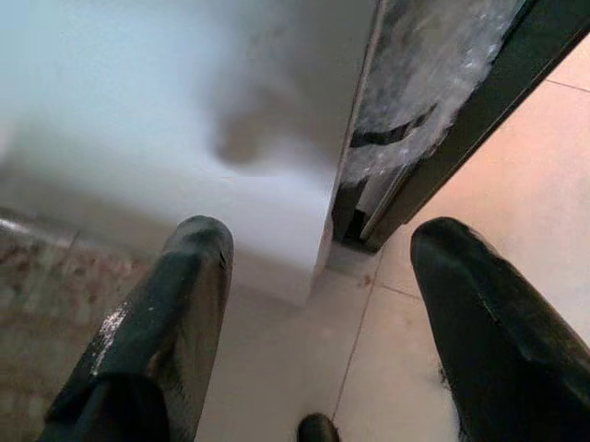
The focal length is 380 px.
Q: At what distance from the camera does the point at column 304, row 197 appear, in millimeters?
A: 185 mm, roughly.
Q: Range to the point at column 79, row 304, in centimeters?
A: Close to 68.5 cm.
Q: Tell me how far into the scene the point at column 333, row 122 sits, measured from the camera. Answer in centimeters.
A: 12.3 cm.
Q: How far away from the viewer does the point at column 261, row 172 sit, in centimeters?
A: Looks like 17.0 cm.
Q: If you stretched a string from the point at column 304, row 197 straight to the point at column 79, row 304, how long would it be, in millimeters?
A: Around 667 mm, point to point.
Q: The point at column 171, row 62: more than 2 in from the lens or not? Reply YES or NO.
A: YES
